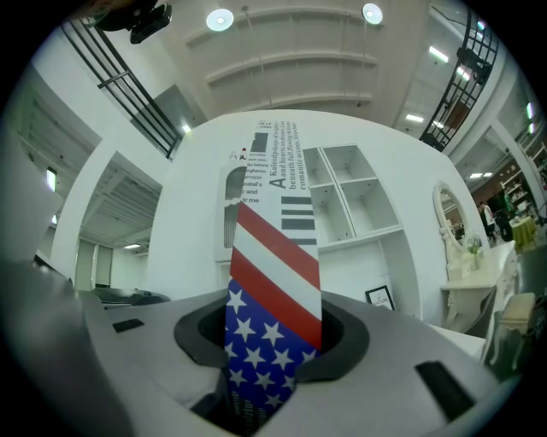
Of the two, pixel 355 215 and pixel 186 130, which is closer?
pixel 355 215

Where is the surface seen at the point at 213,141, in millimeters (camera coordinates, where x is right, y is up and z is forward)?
(-839, 1143, 1573)

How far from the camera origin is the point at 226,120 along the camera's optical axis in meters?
1.806

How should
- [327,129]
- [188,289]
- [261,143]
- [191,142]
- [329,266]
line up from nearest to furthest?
[261,143]
[329,266]
[188,289]
[327,129]
[191,142]

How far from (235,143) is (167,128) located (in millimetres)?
1599

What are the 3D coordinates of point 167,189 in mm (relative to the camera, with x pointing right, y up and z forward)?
(-1349, 422, 1384)

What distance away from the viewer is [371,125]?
1176 millimetres

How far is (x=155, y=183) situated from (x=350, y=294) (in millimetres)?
2329

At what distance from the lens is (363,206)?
82.4 centimetres

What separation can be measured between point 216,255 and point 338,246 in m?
0.620

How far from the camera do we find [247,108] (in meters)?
3.491

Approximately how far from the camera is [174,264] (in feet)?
3.130

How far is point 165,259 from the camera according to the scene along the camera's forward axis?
996 millimetres

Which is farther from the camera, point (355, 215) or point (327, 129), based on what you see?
point (327, 129)

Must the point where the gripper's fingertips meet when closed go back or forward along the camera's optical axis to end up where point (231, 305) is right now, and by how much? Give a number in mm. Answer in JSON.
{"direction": "back", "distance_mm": 41}

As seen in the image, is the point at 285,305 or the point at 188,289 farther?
the point at 188,289

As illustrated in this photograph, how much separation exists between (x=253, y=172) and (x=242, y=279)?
80 millimetres

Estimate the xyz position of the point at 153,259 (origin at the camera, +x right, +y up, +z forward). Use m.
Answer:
(-1.226, -0.387, 1.030)

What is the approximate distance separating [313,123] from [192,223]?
68.43 inches

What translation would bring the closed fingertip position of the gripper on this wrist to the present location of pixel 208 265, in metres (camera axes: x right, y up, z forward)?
(-0.476, -0.281, 0.783)

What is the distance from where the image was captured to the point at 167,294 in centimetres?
85.6

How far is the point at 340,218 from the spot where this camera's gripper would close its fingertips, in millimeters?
673

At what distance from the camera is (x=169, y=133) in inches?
66.39

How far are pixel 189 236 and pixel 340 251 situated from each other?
1.196 meters

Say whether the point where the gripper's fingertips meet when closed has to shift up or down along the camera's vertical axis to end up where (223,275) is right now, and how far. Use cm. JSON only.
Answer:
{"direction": "down", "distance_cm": 22.5}

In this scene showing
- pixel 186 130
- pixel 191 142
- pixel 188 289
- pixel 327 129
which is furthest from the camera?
pixel 186 130

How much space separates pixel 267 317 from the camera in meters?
0.062
